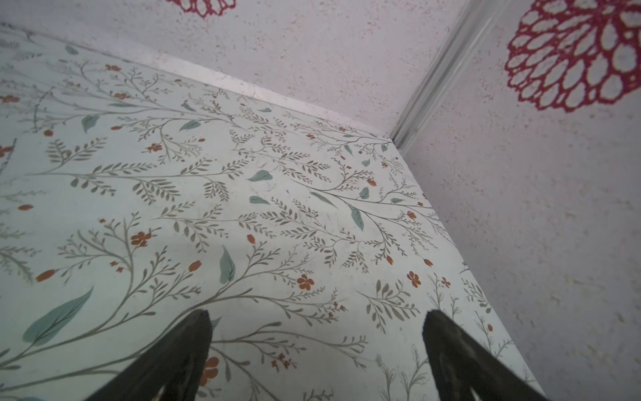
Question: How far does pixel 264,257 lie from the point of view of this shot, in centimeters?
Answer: approx. 20.4 cm

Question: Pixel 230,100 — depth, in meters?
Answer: approx. 0.373 m

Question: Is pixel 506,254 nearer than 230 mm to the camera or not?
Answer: no

